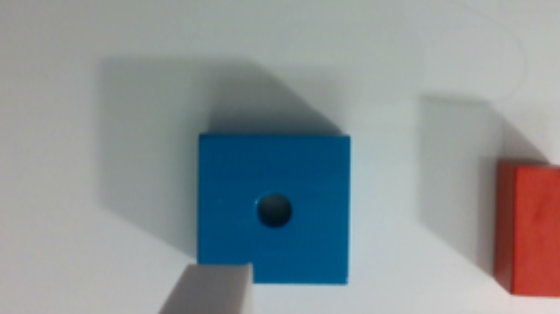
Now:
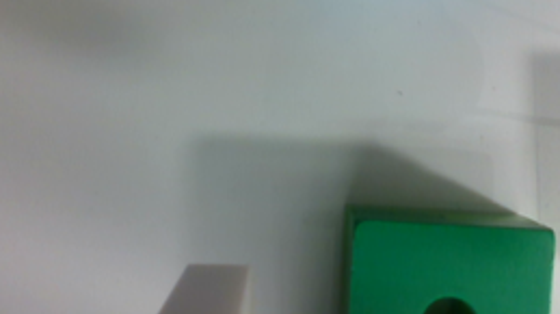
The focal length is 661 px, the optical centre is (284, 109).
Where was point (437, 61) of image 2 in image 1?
out of view
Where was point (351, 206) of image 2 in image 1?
out of view
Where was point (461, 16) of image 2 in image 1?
[315, 298]
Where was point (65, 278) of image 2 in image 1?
out of view
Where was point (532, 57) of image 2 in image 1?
out of view
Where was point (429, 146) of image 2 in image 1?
out of view
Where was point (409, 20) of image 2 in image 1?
[280, 301]
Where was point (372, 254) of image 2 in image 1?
out of view
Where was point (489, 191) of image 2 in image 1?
out of view
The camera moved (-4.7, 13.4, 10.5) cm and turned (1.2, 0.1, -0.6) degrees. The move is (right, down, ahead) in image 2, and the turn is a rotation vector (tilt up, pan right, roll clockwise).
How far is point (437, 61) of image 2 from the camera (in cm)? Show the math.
Match in image 1: out of view, so can't triangulate
Depth by eye ~ 22.8 cm
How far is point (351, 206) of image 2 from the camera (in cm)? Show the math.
Match in image 1: out of view, so can't triangulate
Depth by eye ~ 22.5 cm
